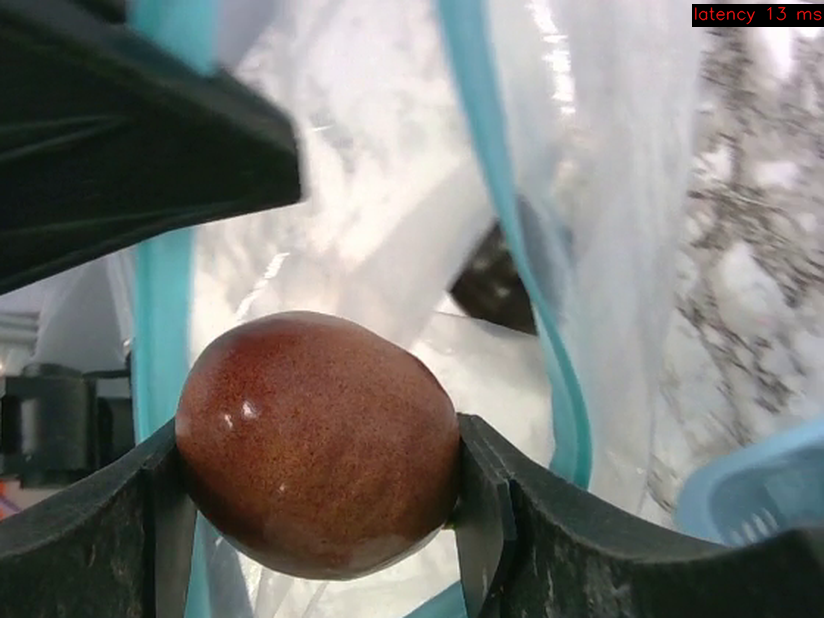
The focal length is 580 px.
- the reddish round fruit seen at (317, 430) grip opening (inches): 2.2
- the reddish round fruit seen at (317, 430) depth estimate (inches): 4.1
